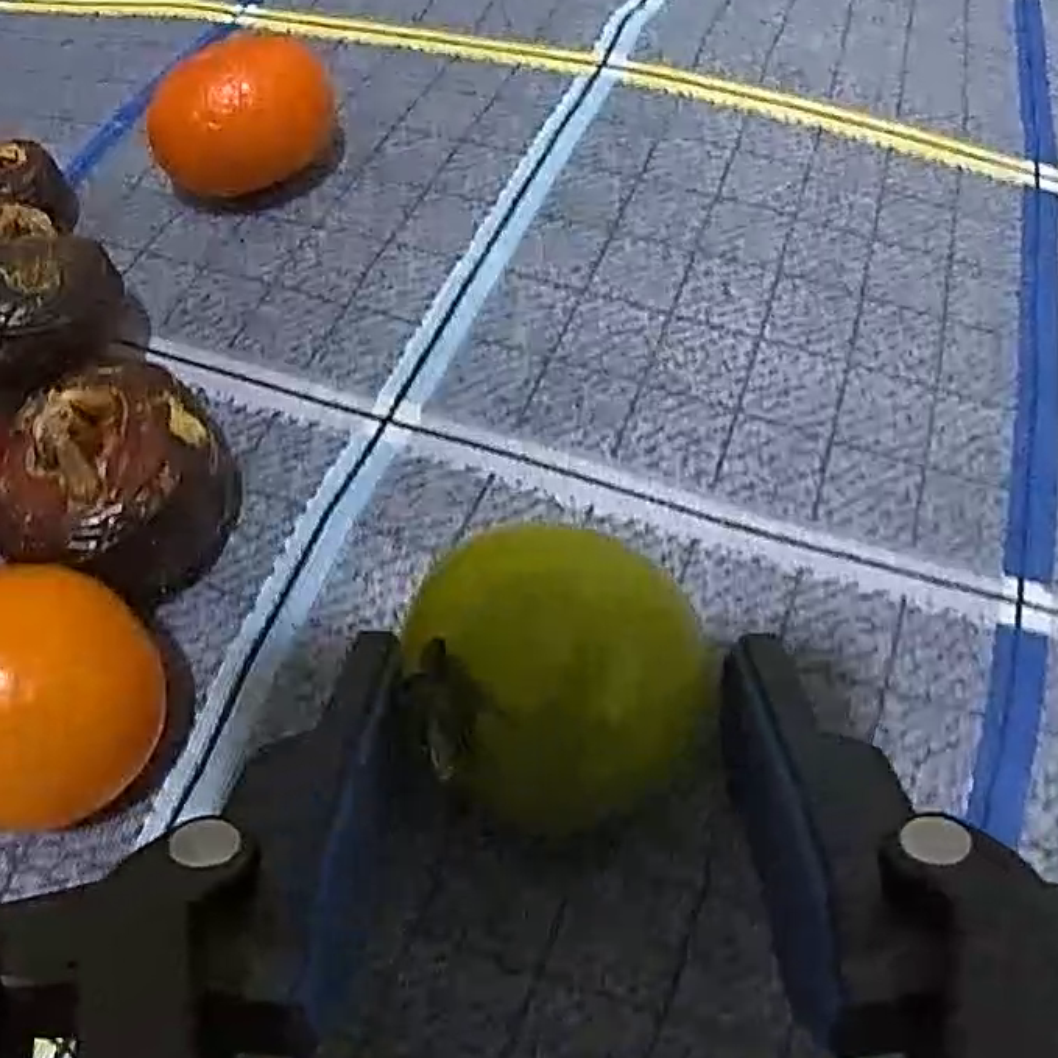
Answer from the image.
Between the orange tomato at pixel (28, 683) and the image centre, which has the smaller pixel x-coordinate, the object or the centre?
The object
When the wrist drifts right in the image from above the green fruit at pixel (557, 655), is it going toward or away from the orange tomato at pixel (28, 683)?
Away from
